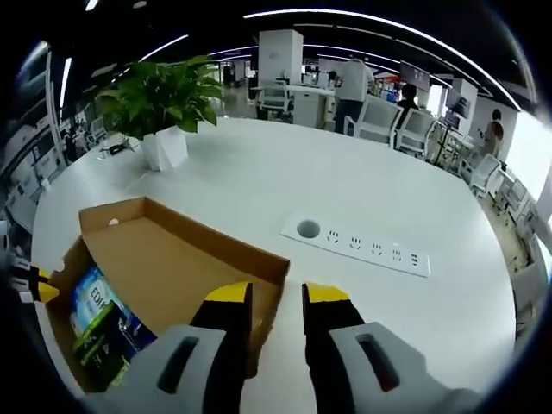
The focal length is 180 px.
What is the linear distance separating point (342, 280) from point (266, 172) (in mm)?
313

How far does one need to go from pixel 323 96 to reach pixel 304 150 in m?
2.632

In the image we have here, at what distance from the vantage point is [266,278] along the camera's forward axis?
0.742 ft

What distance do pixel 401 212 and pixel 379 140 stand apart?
1711 millimetres

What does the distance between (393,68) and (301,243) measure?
254.12 inches

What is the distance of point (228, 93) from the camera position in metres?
4.820

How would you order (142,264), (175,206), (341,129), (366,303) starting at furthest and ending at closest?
(341,129) → (175,206) → (366,303) → (142,264)

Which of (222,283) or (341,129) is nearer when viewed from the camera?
(222,283)

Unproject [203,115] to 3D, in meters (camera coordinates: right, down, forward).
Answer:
(-0.208, -0.252, 0.444)

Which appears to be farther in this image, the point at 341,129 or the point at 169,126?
the point at 341,129

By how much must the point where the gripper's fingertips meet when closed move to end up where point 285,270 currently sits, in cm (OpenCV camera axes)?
(0.0, 2.6, 8.3)

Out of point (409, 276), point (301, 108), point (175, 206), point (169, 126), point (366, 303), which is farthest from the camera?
point (301, 108)

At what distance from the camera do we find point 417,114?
1381 millimetres

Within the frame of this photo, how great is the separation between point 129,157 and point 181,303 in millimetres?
732

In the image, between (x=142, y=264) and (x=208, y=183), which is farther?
(x=208, y=183)

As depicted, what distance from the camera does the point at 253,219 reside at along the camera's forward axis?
12.98 inches

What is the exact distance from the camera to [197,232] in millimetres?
255

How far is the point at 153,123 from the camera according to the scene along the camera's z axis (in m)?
0.349

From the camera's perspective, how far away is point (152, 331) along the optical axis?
96 millimetres

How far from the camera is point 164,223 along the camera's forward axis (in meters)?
0.278

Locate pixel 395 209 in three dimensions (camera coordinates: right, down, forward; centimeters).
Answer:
(27.5, 1.3, 35.9)

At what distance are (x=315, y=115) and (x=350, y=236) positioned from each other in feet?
9.406

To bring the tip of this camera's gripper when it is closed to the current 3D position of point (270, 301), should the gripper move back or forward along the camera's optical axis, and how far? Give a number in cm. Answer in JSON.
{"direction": "forward", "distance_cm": 6.4}

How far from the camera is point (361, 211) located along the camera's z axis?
35.0 centimetres

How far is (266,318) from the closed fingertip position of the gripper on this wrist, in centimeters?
7.5

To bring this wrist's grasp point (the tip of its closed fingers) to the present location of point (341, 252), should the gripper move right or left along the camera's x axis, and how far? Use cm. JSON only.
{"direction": "right", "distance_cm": 9.4}

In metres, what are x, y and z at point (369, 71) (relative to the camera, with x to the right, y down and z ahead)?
(1.175, -1.683, 1.624)
